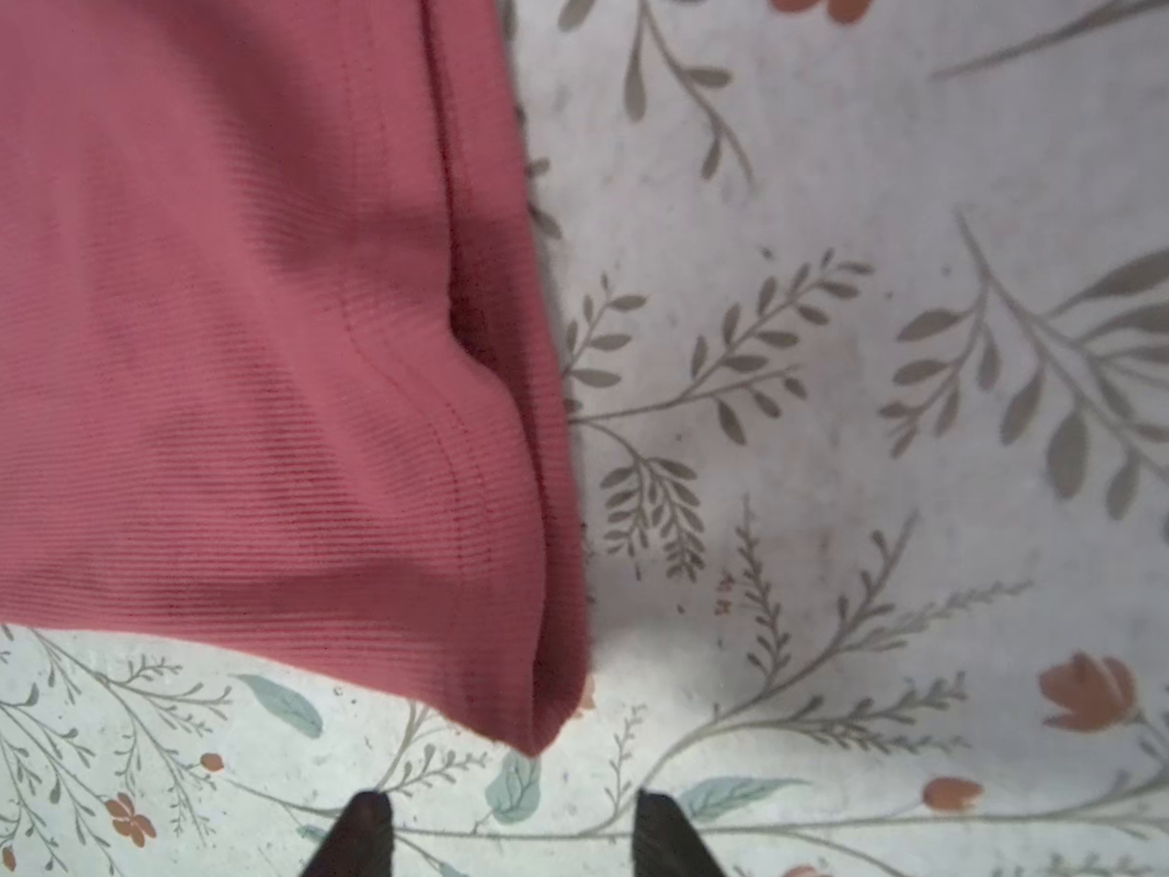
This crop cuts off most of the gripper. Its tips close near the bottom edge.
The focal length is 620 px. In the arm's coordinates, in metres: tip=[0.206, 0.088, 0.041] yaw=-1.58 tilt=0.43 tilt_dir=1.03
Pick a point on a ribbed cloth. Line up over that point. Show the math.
Ribbed cloth: pixel (93, 337)
Going straight down, the gripper lands at: (552, 737)
Offset right in the image ≈ -0.101 m
Offset up in the image ≈ 0.067 m
Image right, in the arm's axes = (cos(yaw), sin(yaw)) = (cos(-1.58), sin(-1.58)) = (-0.009, -1.000)
Image up, in the arm's axes = (-sin(yaw), cos(yaw)) = (1.000, -0.009)
Move = offset right × image right + offset up × image up = -0.101 × (-0.009, -1.000) + 0.067 × (1.000, -0.009) = (0.068, 0.100) m
New position = tip + move = (0.206, 0.088) + (0.068, 0.100) = (0.274, 0.188) m
Distance to move = √(0.068² + 0.100²) = 0.121 m
Already lined up (within 0.02 m)? 0.121 ≥ 0.02, so no
